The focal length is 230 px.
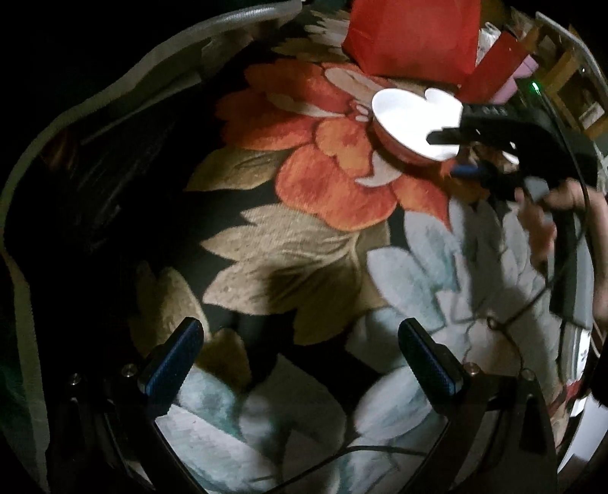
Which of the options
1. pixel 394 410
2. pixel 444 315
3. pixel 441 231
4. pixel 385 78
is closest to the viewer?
pixel 394 410

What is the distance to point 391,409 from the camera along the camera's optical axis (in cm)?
16.6

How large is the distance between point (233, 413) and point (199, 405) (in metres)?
0.029

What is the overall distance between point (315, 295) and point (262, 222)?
0.075 m

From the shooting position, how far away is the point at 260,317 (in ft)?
0.573

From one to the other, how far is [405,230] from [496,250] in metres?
0.161

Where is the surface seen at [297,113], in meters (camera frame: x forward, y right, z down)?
(0.238, -0.006, -0.164)

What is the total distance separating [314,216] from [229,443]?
0.702 feet

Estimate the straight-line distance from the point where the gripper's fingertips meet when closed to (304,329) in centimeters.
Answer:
5.3

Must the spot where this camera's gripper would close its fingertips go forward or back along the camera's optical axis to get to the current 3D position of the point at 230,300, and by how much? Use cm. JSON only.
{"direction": "forward", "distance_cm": 4.4}

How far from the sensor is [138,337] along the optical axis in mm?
152

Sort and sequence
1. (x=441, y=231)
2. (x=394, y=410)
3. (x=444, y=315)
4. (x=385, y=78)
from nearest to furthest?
1. (x=394, y=410)
2. (x=444, y=315)
3. (x=441, y=231)
4. (x=385, y=78)

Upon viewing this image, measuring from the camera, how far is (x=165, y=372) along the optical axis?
0.069 m

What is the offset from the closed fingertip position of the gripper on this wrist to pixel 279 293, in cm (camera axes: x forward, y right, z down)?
(5.2, -1.8, -0.3)

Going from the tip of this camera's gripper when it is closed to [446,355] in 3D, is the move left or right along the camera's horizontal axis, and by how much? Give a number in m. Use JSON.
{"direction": "right", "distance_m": 0.056}

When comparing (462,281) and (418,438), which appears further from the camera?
(462,281)

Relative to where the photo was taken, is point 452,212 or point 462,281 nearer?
point 462,281

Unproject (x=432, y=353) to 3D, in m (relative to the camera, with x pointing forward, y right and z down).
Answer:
(0.076, 0.051, 0.039)

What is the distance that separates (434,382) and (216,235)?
18.1cm

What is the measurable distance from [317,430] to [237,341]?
103mm

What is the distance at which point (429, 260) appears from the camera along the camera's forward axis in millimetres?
212

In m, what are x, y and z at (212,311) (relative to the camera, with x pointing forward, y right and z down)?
(0.170, -0.070, 0.045)

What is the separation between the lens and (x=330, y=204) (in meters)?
0.211

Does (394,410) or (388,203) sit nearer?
(394,410)

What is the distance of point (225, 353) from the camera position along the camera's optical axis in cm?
16.2

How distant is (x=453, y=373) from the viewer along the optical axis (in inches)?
2.43

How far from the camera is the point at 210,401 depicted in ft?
0.488
